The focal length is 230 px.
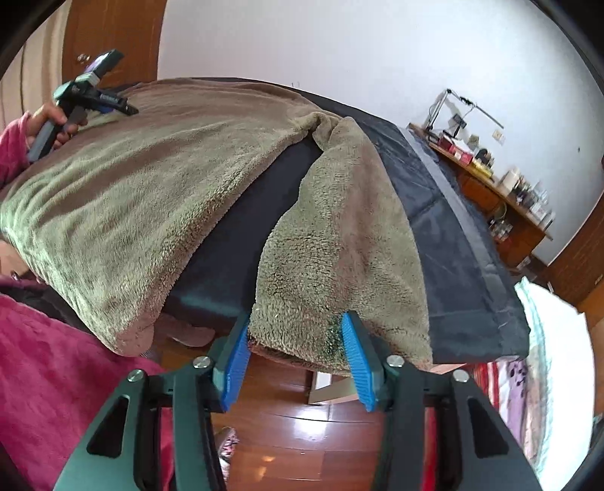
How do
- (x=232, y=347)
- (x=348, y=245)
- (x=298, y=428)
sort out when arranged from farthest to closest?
(x=298, y=428) → (x=348, y=245) → (x=232, y=347)

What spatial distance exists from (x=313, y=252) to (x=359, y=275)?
3.2 centimetres

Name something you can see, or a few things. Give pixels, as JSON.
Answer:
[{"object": "patterned fabric", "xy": [532, 385]}]

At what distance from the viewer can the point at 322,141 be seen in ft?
0.891

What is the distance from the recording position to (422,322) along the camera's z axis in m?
0.126

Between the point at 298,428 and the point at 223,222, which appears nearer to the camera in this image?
the point at 223,222

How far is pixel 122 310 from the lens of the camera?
0.104 metres

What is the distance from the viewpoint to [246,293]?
0.448 ft

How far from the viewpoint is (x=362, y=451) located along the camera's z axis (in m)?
0.640

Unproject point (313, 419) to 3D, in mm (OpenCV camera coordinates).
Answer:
(55, 599, 707)

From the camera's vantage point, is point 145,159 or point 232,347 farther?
point 145,159

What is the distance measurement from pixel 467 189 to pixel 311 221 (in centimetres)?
152.5

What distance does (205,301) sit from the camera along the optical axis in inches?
5.01

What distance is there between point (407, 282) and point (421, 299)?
1.5 cm

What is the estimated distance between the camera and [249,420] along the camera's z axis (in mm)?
659

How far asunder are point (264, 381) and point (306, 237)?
2.595 feet

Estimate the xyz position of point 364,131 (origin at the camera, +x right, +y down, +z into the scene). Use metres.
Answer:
(0.127, -0.244, 0.385)

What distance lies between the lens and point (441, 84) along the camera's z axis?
105.3cm
